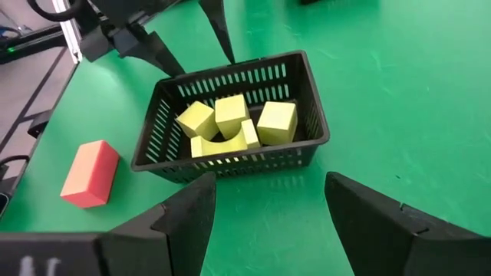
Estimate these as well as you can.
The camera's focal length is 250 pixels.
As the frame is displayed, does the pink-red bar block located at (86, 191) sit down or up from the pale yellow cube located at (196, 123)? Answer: down
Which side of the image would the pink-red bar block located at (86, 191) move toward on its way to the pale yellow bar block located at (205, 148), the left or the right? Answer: right
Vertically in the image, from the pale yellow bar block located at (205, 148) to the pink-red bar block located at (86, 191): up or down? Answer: down
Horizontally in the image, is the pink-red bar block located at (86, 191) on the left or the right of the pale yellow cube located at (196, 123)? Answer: left
